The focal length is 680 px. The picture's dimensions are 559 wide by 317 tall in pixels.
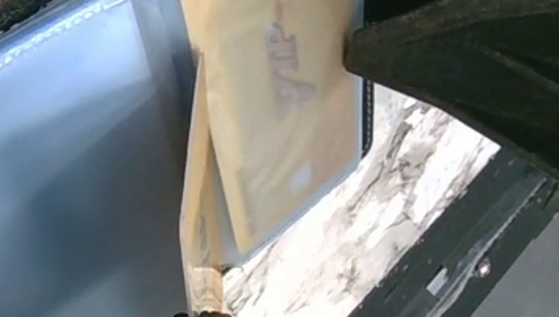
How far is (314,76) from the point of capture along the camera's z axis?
0.613 feet

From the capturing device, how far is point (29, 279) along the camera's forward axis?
0.14 meters

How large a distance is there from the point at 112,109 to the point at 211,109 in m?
0.03

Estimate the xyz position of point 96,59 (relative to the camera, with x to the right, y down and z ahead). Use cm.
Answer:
(-3.5, -1.9, 13.2)

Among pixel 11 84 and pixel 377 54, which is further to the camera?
pixel 377 54

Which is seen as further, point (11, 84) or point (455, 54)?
point (455, 54)

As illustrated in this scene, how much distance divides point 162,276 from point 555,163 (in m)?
0.10

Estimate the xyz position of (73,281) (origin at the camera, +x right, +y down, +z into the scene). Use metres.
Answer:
(-0.046, 0.027, 0.147)

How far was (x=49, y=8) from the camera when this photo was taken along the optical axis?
0.13m

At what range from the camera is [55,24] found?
12.4 cm

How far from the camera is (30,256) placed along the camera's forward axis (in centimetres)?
13.6

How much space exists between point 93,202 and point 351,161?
0.327 ft

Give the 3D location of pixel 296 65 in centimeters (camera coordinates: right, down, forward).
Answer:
(0.4, -2.3, 18.0)

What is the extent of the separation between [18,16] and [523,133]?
0.13 m

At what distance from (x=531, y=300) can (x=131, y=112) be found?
464 millimetres

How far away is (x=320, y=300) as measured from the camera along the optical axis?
26.7 centimetres

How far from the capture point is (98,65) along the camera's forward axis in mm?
133

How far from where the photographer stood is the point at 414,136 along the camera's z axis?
27.2 cm

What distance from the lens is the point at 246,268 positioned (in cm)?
21.7

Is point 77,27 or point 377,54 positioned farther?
point 377,54

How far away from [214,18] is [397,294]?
0.679 ft
